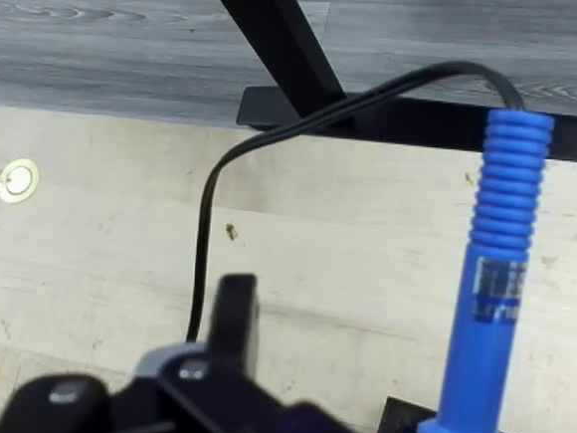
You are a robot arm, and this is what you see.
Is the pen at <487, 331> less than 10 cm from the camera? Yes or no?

No

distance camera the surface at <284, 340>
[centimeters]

34.6 cm

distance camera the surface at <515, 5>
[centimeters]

138.7 cm

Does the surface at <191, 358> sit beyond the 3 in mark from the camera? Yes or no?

Yes

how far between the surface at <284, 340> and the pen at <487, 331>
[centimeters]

16.8 cm

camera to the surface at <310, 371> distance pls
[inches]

13.3 in

